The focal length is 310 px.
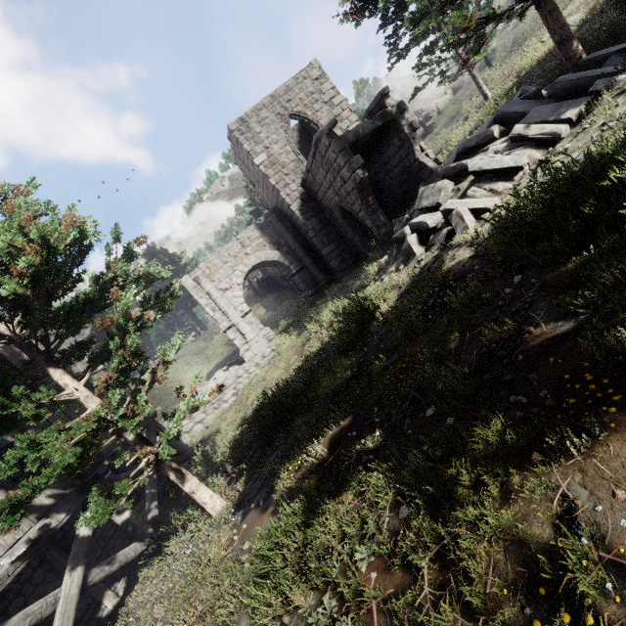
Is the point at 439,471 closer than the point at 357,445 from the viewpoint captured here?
Yes

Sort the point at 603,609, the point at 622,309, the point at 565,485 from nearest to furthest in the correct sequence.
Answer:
the point at 603,609 < the point at 565,485 < the point at 622,309

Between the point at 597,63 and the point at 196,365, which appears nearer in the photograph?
the point at 597,63

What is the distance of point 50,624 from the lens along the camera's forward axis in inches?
298

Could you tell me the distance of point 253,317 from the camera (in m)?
18.8

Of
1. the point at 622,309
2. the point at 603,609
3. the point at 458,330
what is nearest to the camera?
the point at 603,609

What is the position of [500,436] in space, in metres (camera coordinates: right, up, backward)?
(1.52, -1.01, -2.54)

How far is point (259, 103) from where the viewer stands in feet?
53.0

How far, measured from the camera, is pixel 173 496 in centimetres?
1214

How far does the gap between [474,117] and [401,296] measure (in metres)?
13.9

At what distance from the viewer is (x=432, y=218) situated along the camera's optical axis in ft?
25.9

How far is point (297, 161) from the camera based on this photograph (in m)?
16.6

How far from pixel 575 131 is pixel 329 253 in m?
12.0

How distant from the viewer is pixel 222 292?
1845cm

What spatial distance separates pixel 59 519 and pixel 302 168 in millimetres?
16466

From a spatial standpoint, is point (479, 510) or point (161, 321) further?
point (161, 321)

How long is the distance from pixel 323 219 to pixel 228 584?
15535 mm

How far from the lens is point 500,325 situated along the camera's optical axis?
3668 mm

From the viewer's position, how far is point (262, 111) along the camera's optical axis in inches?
637

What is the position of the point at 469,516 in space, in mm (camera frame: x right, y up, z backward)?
(1102, -1432, -2197)

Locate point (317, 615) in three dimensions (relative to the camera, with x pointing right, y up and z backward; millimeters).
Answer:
(39, -2684, -2775)

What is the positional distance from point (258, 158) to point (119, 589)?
17885 millimetres

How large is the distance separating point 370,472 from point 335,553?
81 centimetres
